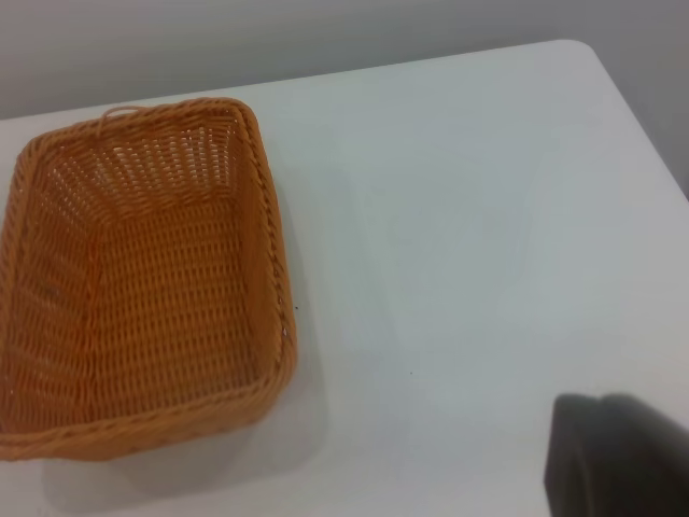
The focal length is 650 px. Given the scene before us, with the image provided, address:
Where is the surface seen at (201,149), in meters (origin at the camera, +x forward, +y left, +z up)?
(0.542, 0.113, 0.095)

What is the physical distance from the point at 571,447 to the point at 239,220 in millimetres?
465

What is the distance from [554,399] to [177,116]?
0.347 m

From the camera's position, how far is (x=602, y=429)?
0.110 m

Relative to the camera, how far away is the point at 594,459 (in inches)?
3.96

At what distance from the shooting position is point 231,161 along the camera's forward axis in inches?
21.75

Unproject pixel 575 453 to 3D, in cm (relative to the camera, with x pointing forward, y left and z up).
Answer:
(11.0, -4.0, -3.2)

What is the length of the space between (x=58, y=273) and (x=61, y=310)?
30mm

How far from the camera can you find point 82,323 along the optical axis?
0.496 m

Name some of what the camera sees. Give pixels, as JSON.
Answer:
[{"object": "brown basket", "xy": [140, 280]}]

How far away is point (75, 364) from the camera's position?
47.2cm

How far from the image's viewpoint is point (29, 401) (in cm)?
41.2

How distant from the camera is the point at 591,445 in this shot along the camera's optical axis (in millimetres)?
104

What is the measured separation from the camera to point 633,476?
9.4 centimetres
